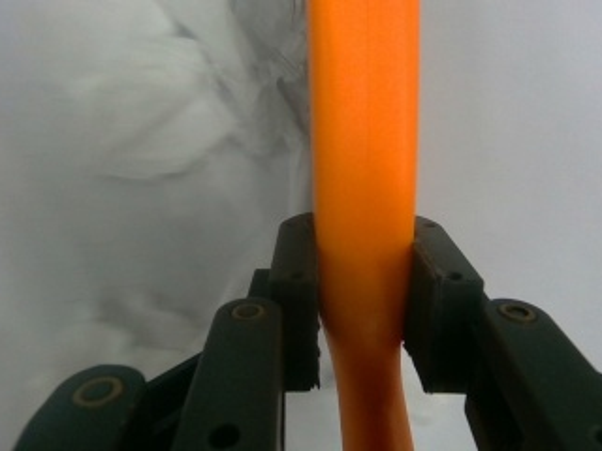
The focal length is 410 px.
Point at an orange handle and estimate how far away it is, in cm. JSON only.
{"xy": [364, 32], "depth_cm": 7.6}
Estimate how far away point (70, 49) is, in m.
0.134
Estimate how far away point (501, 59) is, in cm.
15.9
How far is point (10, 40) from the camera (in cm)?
13.3
